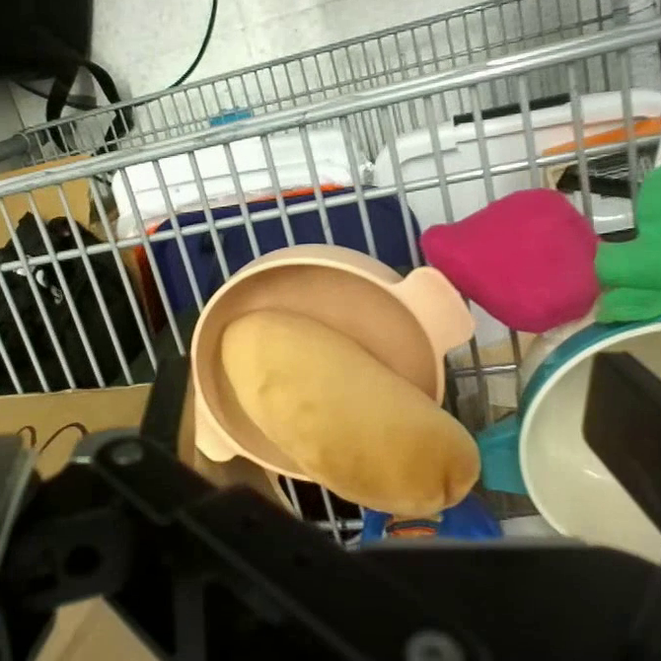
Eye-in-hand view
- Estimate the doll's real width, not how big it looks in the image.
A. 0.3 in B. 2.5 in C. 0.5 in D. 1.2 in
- B.
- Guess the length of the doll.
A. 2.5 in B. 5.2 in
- B.
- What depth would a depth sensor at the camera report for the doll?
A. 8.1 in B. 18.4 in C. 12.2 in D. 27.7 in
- C.
